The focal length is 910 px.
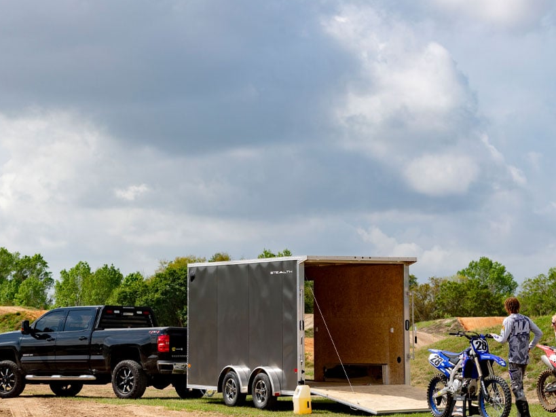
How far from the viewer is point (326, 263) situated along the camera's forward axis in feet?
55.8

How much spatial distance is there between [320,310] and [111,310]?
4929 mm

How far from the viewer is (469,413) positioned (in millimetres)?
14148

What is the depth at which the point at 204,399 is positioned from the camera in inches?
778

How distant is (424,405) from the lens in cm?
1546

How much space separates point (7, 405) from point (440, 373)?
30.3 feet

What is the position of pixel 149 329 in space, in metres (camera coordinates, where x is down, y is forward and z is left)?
(2.65, 19.82, 2.83)

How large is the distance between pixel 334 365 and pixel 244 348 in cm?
262

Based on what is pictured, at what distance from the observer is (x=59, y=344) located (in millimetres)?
20492

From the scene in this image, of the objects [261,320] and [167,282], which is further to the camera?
[167,282]

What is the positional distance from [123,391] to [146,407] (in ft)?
8.10

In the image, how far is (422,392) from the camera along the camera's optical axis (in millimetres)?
16491

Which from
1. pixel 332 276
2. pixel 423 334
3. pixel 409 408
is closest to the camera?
pixel 409 408

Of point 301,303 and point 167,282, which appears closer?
point 301,303

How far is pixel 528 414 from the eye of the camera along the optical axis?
13.5 metres

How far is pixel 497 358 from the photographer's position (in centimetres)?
1376

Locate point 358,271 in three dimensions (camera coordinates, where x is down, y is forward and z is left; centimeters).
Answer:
(128, 1854, -163)

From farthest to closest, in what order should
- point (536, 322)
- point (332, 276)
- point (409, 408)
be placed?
1. point (536, 322)
2. point (332, 276)
3. point (409, 408)

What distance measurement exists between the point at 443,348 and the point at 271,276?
15.4 meters

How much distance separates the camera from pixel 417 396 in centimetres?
1613

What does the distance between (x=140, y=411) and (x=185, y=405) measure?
1.17 meters

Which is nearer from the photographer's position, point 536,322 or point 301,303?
point 301,303

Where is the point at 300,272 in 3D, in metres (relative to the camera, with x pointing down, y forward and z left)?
(1.12, 15.84, -0.39)
